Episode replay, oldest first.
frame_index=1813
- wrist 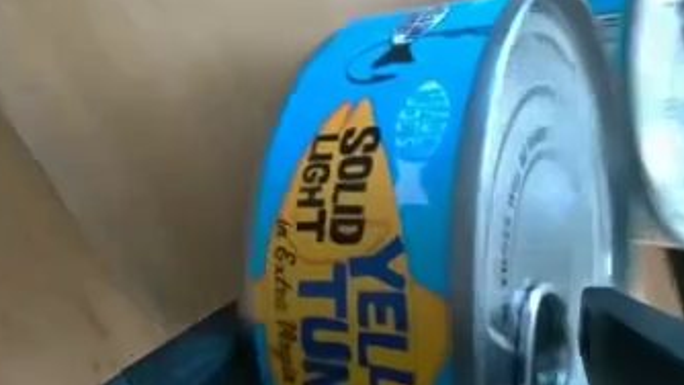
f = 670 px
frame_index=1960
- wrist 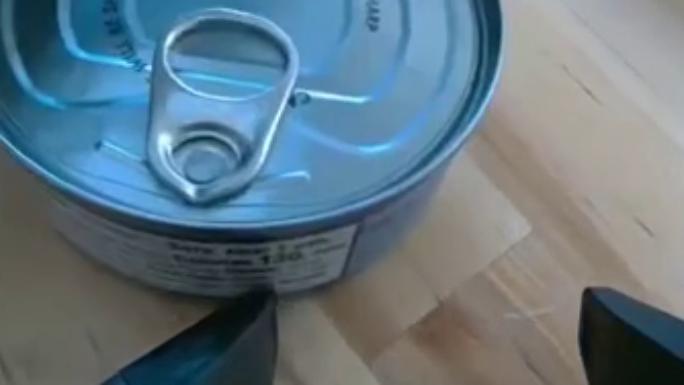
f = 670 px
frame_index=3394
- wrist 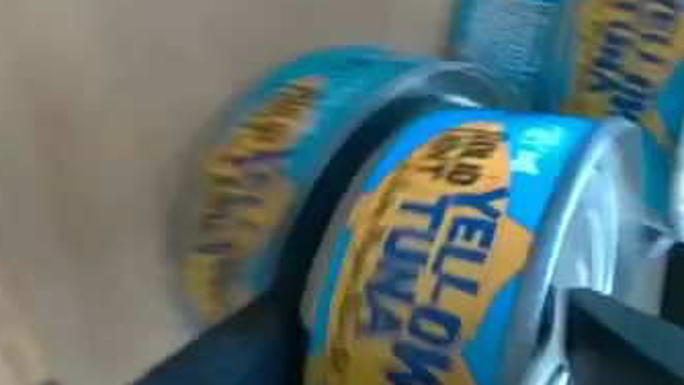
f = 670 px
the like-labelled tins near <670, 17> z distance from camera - 14 centimeters
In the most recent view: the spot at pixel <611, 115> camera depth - 15 centimeters
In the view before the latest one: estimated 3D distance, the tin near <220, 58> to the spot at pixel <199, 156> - 2 centimeters
